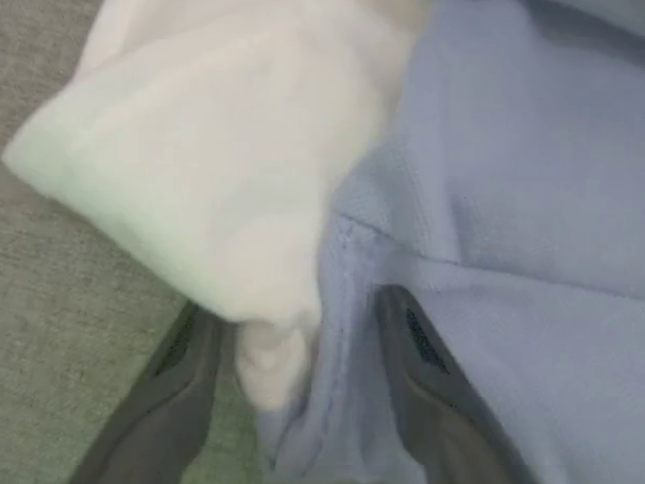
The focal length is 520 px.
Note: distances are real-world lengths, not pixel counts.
Distance from the point at (38, 92) to the point at (411, 272)? Round it.

about 9 cm

How far off is the point at (126, 271) from whoever took this picture? Round it.

about 11 cm

So how far away from us is the point at (1, 201) in this picture? Round it.

about 10 cm

What is the Euclidean distance between the point at (62, 244) and the point at (48, 294)? Round it.

about 1 cm

How far back from the lens is the point at (48, 294)? Round it.

about 10 cm

Distance of the point at (117, 29) relative to the point at (1, 201)? Round it.

about 4 cm

Please report the distance between the lens and the point at (62, 244). Round it.

about 10 cm

